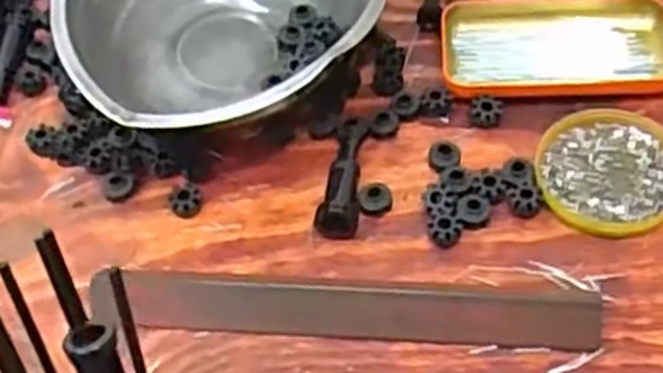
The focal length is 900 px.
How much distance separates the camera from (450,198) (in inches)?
19.96

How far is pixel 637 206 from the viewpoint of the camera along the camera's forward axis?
1.637ft

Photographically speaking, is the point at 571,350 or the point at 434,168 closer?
the point at 571,350

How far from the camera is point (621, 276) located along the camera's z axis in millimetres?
476

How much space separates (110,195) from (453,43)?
243 millimetres

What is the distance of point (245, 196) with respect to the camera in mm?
540

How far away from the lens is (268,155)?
55.7cm

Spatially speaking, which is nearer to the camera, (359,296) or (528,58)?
(359,296)

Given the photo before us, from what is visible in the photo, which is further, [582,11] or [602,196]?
[582,11]

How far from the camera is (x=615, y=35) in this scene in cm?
58.5

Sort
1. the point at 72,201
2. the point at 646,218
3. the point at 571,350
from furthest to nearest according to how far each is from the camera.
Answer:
the point at 72,201, the point at 646,218, the point at 571,350

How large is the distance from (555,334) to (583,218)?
78 millimetres

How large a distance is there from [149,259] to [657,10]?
361mm

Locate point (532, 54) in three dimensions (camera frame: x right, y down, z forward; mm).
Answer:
(133, -88, 590)

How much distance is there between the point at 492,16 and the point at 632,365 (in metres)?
0.267

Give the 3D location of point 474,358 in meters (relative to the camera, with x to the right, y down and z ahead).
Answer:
(0.072, 0.087, 0.456)

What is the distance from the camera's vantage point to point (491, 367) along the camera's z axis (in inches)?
17.80

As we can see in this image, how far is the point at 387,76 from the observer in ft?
1.889

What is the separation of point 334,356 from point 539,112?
0.687 feet

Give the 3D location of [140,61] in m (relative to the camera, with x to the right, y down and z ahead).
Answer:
(-0.123, -0.081, 0.585)

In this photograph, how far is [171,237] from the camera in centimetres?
52.7

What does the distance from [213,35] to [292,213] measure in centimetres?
15.6

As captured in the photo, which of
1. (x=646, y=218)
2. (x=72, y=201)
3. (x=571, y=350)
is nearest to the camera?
(x=571, y=350)
